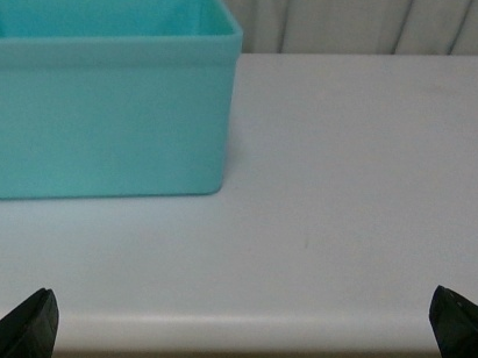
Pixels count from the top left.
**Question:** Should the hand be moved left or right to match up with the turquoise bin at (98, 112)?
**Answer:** Left.

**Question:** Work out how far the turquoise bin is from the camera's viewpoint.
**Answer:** 29.1 cm.

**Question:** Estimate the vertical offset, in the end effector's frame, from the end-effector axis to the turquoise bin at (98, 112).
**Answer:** 3.1 cm down.

